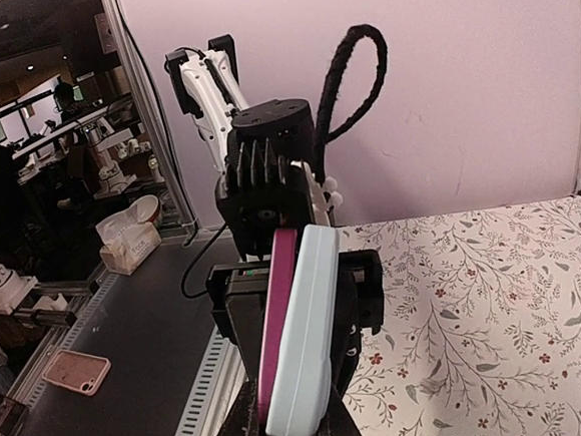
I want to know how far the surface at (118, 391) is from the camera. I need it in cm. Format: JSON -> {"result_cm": 47.3}
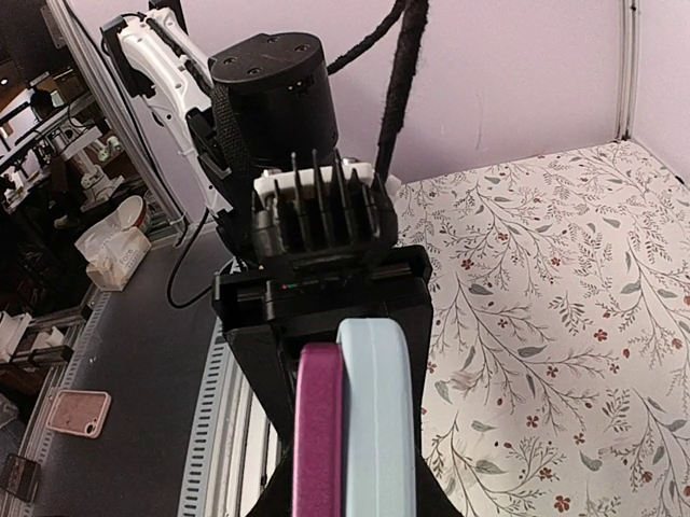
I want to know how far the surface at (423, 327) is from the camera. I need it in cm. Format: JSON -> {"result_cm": 14.9}
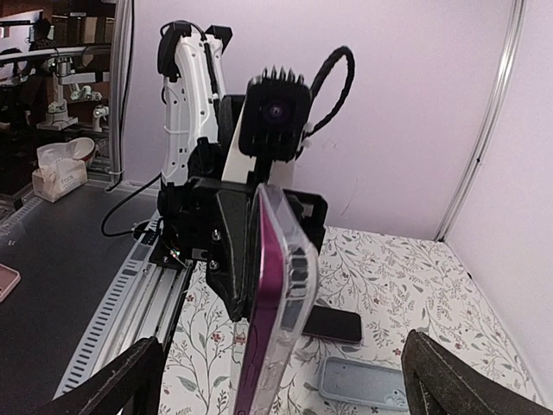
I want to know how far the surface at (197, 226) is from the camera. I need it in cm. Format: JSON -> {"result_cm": 19.6}
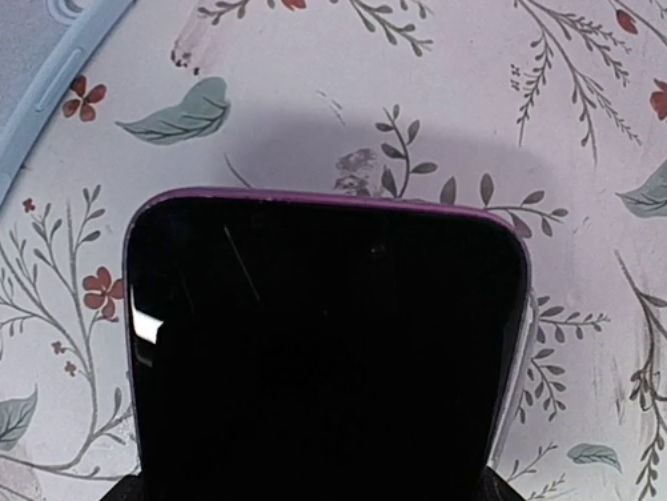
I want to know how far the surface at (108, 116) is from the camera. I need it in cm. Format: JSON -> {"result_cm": 9.9}
